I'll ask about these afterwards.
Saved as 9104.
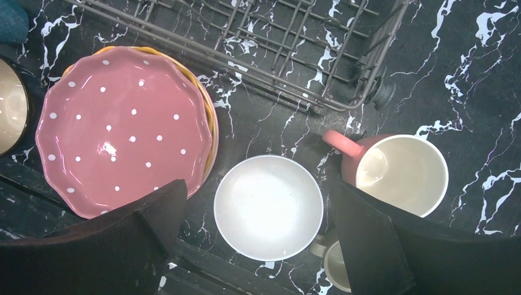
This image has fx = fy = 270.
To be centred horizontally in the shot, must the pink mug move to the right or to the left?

left

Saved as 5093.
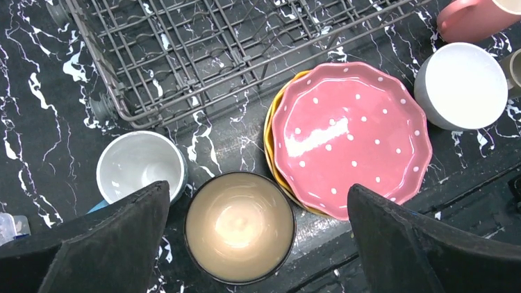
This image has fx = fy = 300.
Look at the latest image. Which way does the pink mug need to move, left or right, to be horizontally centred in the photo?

left

